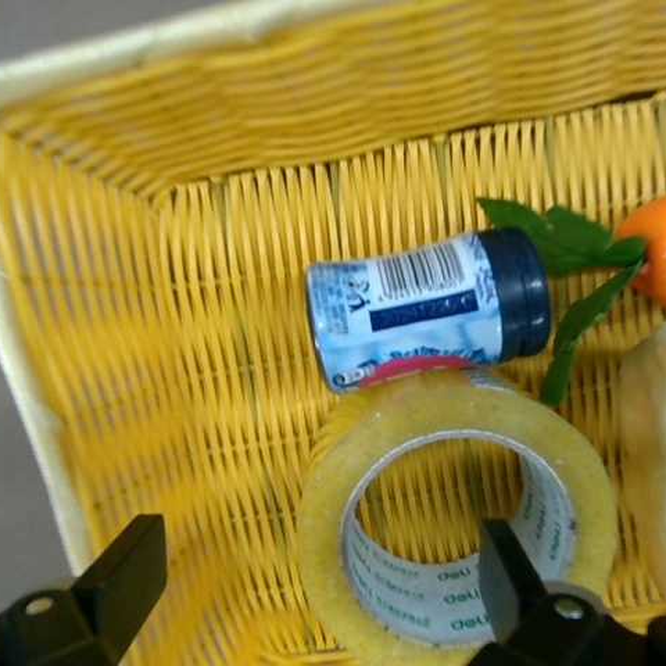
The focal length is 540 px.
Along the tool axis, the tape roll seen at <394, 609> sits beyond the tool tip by 0.030 meters.
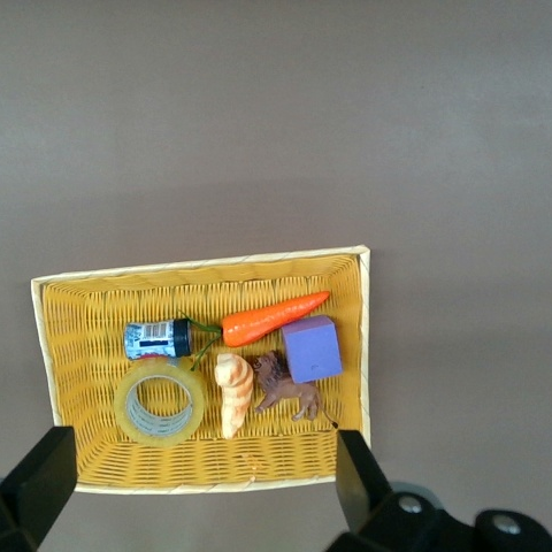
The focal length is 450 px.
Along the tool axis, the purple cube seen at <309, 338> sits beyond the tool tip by 0.354 meters.
